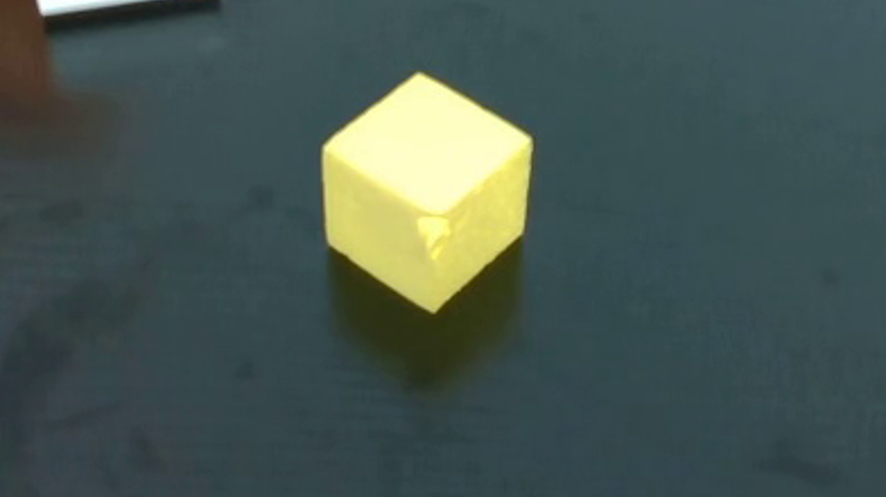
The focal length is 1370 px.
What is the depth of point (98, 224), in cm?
35.0
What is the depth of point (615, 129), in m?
0.393
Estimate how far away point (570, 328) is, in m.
0.338
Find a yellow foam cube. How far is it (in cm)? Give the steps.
Pixel: (426, 175)
Edge pixels: (368, 273), (478, 107)
Apparent size = sqrt((478 - 368)^2 + (273 - 107)^2) = 199 px
Real size ≈ 5.0 cm
Distance = focal length * real size / apparent size = 1370 * 5.0 / 199 = 34.4 cm
